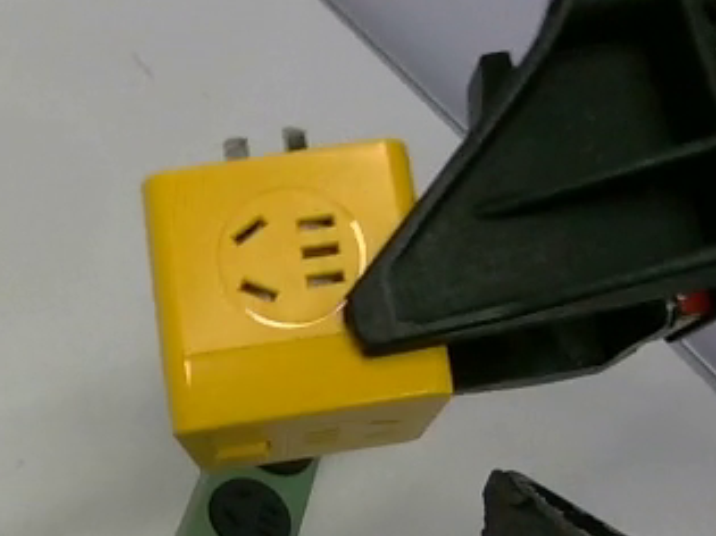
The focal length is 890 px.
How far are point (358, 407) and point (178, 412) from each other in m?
0.036

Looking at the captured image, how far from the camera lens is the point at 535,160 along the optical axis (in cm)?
18.9

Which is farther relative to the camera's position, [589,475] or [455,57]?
[455,57]

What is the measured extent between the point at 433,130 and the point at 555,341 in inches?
20.08

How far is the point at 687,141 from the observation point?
0.189 m

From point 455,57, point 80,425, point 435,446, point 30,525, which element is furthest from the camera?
point 455,57

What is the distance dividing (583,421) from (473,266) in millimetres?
410

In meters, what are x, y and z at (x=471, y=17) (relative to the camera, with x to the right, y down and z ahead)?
(0.096, -0.216, 0.824)

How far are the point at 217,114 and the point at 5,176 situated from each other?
0.176 meters

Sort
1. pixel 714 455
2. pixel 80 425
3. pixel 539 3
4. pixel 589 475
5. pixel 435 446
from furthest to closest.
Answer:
pixel 539 3 > pixel 714 455 > pixel 589 475 > pixel 435 446 > pixel 80 425

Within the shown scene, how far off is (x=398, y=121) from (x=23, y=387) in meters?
0.419

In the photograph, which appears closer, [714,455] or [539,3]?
[714,455]

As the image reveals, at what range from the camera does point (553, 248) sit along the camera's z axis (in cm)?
18.4

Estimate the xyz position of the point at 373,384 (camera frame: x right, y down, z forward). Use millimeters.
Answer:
(3, 24, 179)

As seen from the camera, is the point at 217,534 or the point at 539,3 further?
the point at 539,3

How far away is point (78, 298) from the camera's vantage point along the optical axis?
0.442m

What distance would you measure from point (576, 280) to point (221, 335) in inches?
2.81

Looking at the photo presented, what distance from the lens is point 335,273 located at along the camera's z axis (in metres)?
0.188

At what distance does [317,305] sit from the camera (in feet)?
0.603

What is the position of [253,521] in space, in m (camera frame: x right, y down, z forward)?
(-0.043, 0.105, 0.359)

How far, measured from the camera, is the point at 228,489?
0.364m

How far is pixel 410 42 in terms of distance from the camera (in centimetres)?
86.9

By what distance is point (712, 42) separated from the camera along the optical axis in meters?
0.185
